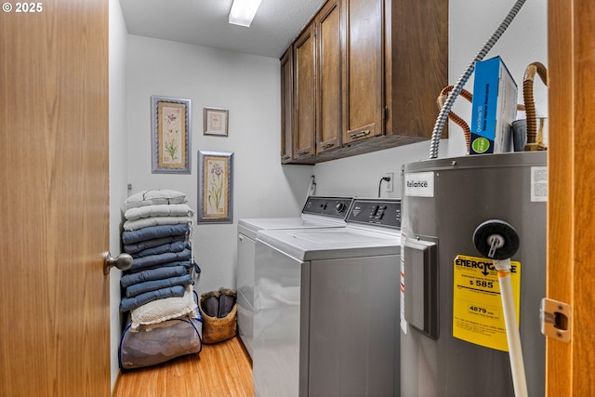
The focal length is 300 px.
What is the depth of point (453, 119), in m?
1.004
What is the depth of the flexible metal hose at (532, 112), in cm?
81.2
